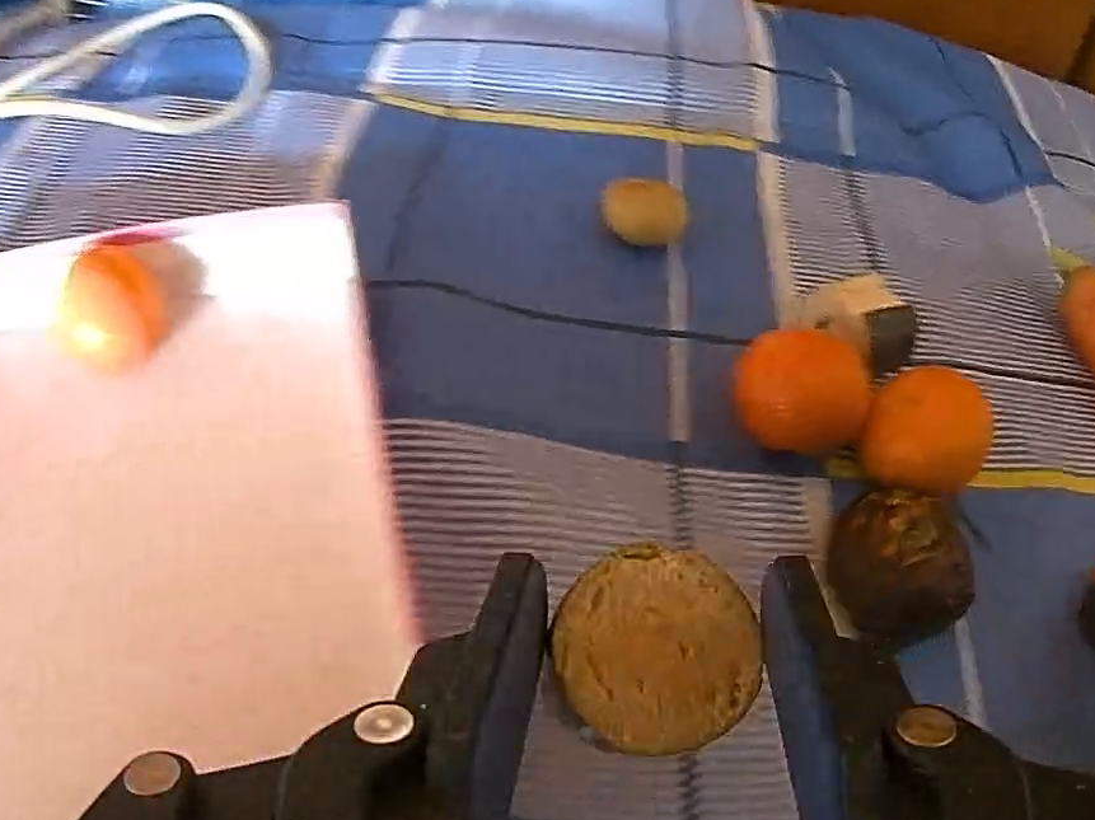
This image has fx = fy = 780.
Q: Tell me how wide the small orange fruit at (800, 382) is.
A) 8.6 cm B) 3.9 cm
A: B
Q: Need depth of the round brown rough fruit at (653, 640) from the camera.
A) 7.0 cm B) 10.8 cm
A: B
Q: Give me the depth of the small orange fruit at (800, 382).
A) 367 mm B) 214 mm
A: B
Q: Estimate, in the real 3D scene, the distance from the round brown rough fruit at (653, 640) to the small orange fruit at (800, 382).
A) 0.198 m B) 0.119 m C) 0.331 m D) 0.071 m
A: B
